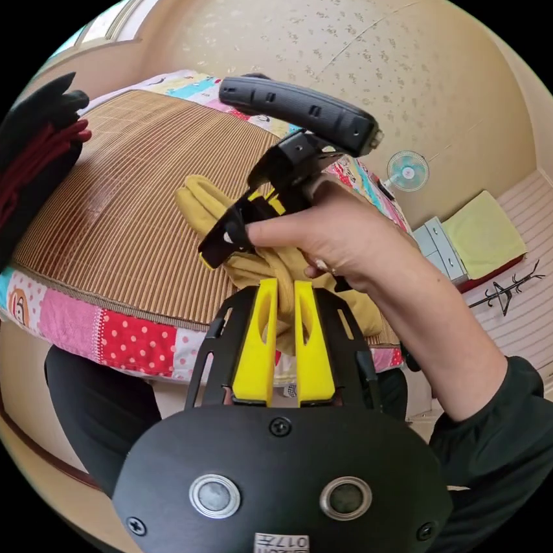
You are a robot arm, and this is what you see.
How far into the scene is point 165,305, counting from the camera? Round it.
23 cm from the camera.
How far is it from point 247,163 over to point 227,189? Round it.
Straight line: 17 cm.
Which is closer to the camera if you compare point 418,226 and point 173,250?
I'd say point 173,250.
